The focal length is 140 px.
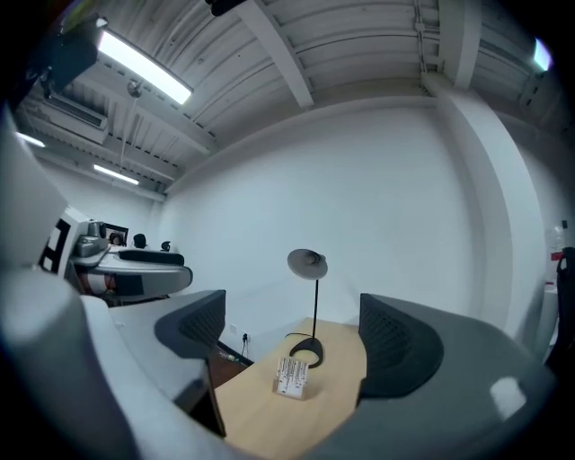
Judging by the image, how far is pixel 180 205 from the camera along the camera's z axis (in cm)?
243.5

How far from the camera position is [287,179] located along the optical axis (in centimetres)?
117.0

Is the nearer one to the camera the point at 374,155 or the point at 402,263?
the point at 402,263

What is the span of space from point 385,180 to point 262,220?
1.030 m

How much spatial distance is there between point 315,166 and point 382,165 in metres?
0.514

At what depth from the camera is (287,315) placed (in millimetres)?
946

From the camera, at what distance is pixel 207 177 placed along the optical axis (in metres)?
1.973

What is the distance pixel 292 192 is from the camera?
1.121m

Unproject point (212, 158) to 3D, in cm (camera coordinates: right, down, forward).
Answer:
(-125.6, -116.2, 192.2)

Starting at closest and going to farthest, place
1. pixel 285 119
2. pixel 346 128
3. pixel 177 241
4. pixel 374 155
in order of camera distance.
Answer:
1. pixel 374 155
2. pixel 346 128
3. pixel 285 119
4. pixel 177 241

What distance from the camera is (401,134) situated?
755 millimetres

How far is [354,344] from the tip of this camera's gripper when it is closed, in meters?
0.744

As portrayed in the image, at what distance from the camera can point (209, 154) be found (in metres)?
1.968

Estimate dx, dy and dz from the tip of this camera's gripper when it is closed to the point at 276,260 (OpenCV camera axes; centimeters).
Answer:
(-9.5, 19.7, 97.1)

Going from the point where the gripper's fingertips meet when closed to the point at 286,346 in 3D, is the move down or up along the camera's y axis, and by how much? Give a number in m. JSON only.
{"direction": "down", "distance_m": 0.503}

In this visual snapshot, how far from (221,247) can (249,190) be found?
2.317ft

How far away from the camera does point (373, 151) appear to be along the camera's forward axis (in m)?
0.853

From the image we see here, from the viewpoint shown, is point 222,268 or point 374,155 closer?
point 374,155

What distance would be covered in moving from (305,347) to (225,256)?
46.41 inches

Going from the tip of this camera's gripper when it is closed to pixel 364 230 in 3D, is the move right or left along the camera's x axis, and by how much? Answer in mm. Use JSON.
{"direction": "right", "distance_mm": 492}

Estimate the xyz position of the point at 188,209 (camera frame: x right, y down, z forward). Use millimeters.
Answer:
(-1826, -352, 2131)

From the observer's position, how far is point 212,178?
1.870 metres

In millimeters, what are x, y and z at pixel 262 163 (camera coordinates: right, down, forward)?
(-281, -703, 1371)

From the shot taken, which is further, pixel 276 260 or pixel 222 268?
pixel 222 268

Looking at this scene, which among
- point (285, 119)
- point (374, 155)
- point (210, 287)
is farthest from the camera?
point (210, 287)

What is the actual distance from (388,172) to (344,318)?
103.0 centimetres

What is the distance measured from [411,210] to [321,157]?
2.581 feet
